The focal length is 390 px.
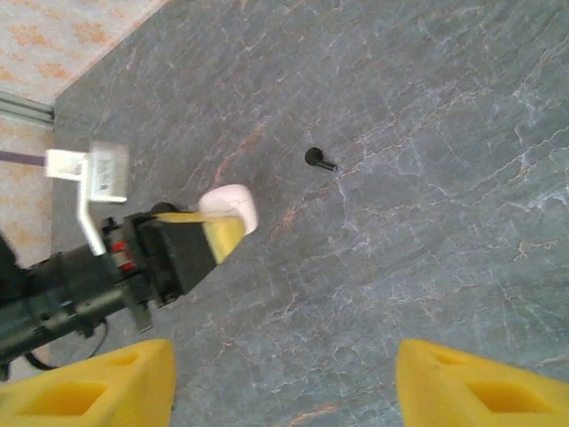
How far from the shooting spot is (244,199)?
1.065ft

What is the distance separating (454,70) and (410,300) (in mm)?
174

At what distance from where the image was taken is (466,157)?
0.28 metres

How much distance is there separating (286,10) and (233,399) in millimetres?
400

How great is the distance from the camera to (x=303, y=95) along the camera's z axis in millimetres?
372

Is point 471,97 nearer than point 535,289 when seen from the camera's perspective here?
No

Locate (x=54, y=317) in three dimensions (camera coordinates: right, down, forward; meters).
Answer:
(-0.155, 0.070, 0.258)

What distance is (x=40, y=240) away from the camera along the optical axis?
77.0 centimetres

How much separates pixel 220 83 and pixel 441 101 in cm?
25.8

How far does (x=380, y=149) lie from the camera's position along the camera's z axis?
12.46 inches

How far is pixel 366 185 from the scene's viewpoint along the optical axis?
32.1cm

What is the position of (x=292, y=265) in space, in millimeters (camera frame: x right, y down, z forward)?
(7, 48, 360)

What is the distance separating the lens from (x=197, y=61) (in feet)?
1.58

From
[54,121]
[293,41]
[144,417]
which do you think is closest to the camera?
[144,417]

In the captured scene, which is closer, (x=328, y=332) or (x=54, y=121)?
(x=328, y=332)

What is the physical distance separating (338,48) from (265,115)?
0.318 ft

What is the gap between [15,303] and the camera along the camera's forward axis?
0.25 m

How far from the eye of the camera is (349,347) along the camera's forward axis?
317 millimetres

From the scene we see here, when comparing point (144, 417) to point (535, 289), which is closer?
point (144, 417)

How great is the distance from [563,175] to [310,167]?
0.19 m

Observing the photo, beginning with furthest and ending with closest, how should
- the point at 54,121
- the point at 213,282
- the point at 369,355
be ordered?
the point at 54,121 → the point at 213,282 → the point at 369,355

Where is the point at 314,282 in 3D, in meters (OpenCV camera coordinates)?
(0.026, 0.061, 0.343)

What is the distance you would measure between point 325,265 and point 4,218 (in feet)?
2.27
